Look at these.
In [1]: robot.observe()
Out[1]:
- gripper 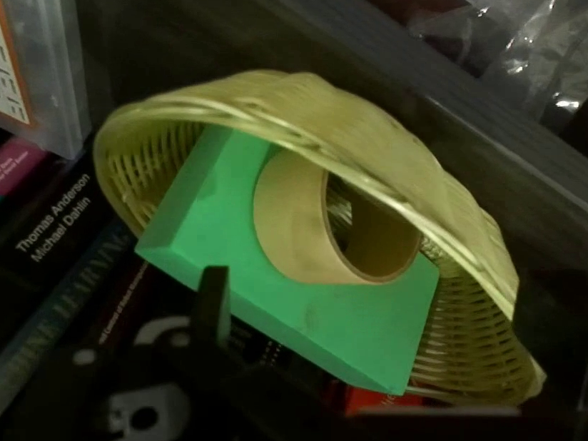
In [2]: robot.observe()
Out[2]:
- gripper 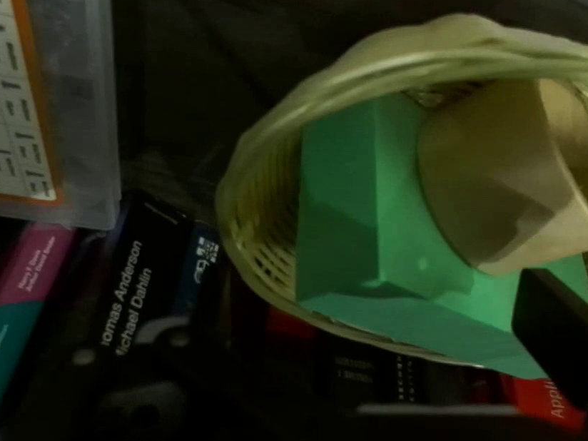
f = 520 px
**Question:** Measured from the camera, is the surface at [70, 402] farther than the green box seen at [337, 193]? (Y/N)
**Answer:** N.

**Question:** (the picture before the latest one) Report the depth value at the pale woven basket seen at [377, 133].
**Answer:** About 0.193 m.

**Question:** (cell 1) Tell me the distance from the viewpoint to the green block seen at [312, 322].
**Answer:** About 0.234 m.

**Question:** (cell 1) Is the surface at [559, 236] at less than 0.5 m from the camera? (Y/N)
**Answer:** Y.

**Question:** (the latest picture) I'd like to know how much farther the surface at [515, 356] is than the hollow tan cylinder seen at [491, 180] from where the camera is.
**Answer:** About 0.052 m.

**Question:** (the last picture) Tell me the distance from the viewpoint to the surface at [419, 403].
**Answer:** About 0.278 m.

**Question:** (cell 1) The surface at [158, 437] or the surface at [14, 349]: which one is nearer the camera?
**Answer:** The surface at [158, 437].

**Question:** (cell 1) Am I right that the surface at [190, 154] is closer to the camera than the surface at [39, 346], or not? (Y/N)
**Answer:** Y.

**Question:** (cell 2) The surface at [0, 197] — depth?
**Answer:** About 0.230 m.

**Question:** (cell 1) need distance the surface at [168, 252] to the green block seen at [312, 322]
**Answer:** About 0.074 m.

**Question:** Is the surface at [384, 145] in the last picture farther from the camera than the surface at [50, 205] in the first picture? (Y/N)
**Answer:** N.

